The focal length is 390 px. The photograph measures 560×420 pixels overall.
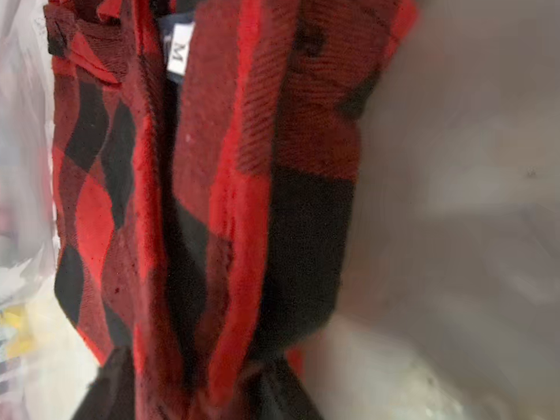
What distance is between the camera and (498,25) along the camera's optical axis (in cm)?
8.2

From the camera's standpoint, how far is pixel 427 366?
4.19 inches

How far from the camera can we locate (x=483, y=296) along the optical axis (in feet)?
0.312

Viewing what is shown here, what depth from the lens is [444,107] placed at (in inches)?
3.62

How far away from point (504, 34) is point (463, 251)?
0.042m

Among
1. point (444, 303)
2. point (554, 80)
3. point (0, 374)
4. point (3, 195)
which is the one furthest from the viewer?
point (0, 374)

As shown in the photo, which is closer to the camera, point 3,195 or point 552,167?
point 552,167

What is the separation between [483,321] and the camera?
96 mm

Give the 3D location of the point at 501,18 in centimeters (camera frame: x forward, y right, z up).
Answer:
(8.2, 4.1, 3.4)

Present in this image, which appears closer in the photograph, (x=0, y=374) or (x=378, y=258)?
(x=378, y=258)

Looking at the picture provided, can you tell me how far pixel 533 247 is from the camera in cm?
8.7

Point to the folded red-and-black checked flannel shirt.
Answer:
[202, 115]

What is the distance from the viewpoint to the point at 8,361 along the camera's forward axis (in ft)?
2.089

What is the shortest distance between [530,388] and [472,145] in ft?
0.147

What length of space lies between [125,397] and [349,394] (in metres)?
0.065

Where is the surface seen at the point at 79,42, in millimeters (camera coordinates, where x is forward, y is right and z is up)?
(161, -94, 73)

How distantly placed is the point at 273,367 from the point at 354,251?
0.125ft

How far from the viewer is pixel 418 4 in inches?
3.56
